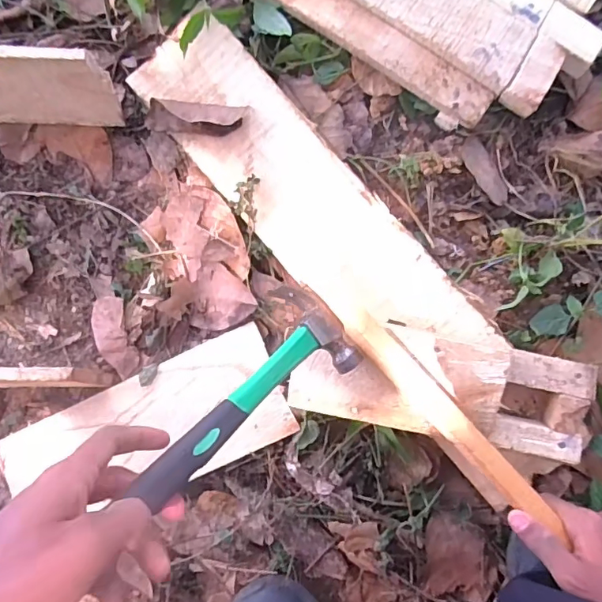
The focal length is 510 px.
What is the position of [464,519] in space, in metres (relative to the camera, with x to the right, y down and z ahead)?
(0.159, 0.212, 0.492)

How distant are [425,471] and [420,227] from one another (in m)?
0.24

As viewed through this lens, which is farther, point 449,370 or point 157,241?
point 157,241

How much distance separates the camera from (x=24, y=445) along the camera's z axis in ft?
1.78

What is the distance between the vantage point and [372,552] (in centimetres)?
47.9

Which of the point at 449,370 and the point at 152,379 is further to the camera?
the point at 152,379

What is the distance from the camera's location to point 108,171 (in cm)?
57.0

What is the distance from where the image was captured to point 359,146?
0.53 meters

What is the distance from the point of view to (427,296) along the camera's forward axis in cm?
50.6

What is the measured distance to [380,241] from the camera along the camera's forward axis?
1.686 ft

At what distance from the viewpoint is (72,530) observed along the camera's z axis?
0.764ft

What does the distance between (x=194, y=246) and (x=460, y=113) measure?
303 mm

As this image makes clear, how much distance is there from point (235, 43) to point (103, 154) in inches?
7.49

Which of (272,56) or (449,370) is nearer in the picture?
(449,370)

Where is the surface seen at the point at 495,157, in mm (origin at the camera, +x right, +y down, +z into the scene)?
(204, -150, 530)

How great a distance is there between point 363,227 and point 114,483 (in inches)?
13.07

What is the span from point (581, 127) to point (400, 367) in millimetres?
329

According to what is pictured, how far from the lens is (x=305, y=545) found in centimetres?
51.9

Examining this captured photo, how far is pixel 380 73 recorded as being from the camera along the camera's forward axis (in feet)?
1.73

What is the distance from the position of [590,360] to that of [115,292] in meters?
0.49

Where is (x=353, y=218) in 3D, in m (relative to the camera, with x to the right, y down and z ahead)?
(0.054, -0.085, 0.521)
